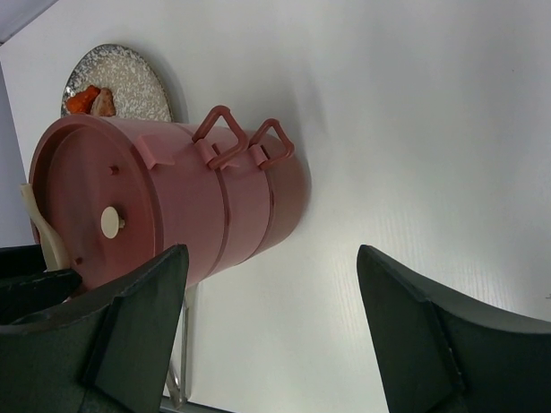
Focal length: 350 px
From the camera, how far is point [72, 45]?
I'd say 592 mm.
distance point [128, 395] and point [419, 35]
Just about 364 mm.
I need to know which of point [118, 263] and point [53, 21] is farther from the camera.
The farther one is point [53, 21].
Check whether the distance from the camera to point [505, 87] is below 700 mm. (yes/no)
yes
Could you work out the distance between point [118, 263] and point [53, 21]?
Close to 590 mm.
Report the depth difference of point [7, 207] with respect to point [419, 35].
Something like 402 mm.
